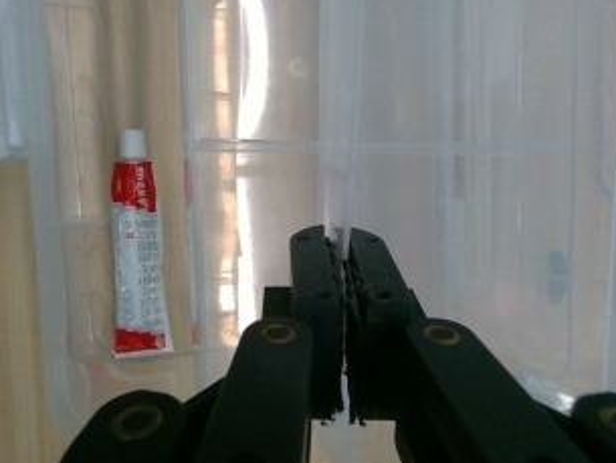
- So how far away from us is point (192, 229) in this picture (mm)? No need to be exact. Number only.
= 279
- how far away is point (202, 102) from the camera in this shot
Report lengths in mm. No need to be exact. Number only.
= 274
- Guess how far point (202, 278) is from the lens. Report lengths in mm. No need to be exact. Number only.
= 282
